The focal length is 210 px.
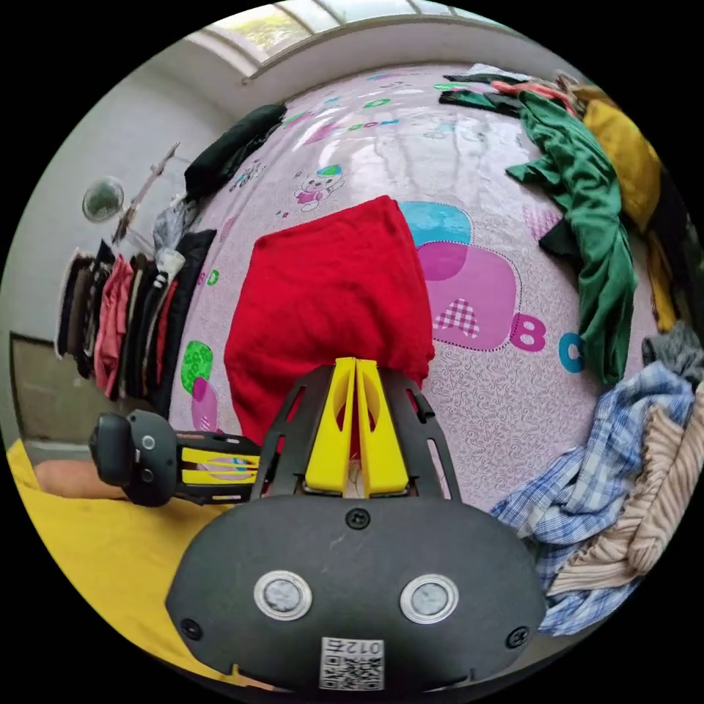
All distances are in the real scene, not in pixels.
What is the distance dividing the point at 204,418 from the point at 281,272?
0.365m

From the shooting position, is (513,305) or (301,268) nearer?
(513,305)

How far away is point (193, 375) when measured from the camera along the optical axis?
432 mm

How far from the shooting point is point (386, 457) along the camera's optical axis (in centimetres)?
6.6

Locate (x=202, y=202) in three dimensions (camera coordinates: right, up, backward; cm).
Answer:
(-76.3, 81.5, -71.6)

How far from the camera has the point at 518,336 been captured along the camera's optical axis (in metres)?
0.186

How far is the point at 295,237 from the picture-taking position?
0.958 feet

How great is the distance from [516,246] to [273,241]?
376 mm

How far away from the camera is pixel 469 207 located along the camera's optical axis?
0.222 m

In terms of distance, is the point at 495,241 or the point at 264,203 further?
the point at 264,203

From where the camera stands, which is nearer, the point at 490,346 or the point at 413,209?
the point at 490,346

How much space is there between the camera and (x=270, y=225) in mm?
383

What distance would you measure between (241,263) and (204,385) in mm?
290

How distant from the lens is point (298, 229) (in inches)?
11.52

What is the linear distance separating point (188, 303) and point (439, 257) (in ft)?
2.191

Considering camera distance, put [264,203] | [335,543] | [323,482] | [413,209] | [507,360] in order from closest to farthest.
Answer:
[335,543], [323,482], [507,360], [413,209], [264,203]

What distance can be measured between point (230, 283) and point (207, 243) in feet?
0.949

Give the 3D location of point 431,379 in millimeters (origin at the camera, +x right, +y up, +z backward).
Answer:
(93, -22, -222)

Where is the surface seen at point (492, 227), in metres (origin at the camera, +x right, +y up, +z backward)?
(0.196, 0.181, -0.207)

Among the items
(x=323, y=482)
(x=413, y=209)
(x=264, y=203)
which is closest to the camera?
(x=323, y=482)

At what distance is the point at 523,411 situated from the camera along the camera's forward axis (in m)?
0.174

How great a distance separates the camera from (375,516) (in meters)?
0.044

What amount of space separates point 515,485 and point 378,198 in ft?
1.332
